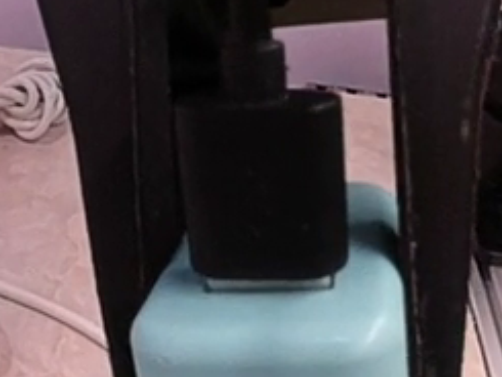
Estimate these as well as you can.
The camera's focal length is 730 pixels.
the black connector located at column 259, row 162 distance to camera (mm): 63
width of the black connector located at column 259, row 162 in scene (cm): 1.4
